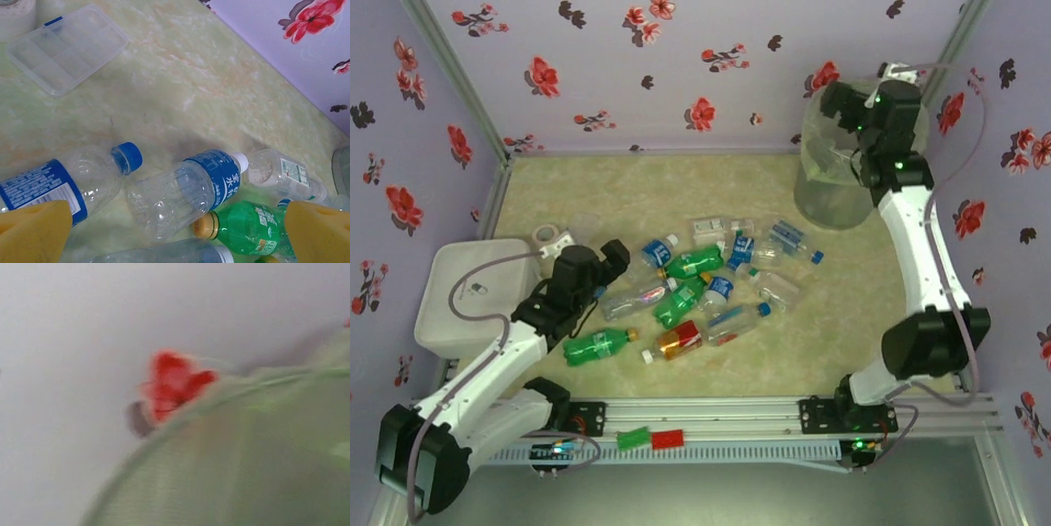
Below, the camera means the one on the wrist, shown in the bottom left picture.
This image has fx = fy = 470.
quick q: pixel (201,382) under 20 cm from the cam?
no
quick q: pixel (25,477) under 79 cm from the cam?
yes
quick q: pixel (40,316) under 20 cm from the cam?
no
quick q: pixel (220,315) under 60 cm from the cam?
yes
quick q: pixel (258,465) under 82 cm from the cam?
yes
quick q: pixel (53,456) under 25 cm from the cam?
no
